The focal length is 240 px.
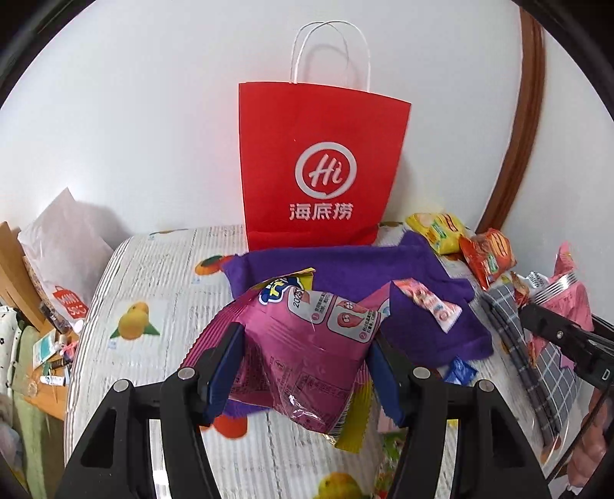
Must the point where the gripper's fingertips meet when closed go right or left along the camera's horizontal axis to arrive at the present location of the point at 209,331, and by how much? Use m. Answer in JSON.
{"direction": "left", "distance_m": 0.048}

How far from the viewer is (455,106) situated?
34.2 centimetres

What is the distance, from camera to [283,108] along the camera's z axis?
0.230m

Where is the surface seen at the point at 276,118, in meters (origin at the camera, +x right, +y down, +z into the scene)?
(-0.031, -0.175, 0.239)

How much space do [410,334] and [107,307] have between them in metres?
0.468

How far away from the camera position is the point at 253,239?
36.6 cm

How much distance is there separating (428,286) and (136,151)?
57.7cm

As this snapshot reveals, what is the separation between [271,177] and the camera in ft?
0.967

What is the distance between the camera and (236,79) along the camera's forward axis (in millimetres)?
275

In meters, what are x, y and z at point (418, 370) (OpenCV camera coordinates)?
(0.042, 0.038, 0.073)

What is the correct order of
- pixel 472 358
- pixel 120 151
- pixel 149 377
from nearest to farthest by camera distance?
pixel 149 377 < pixel 472 358 < pixel 120 151

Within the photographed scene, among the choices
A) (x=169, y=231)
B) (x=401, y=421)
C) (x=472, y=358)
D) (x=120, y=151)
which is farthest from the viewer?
(x=169, y=231)

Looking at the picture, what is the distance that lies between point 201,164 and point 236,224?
146 mm

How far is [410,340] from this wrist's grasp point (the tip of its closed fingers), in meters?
0.229

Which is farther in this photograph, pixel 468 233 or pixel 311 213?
pixel 468 233

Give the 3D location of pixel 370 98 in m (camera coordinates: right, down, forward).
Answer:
(0.084, -0.211, 0.232)

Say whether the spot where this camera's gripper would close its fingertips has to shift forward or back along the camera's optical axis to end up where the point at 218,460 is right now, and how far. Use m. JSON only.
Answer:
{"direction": "forward", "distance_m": 0.037}

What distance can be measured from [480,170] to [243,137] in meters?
0.603

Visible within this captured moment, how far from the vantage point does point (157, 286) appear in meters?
0.324

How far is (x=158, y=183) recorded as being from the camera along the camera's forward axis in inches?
14.39

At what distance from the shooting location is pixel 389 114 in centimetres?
24.9

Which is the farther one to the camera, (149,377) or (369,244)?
(369,244)

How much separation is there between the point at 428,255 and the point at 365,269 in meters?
0.125

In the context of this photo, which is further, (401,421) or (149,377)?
(149,377)

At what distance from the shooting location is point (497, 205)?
51.7cm

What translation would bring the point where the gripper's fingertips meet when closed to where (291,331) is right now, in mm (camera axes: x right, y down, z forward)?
(-5, -6, -29)
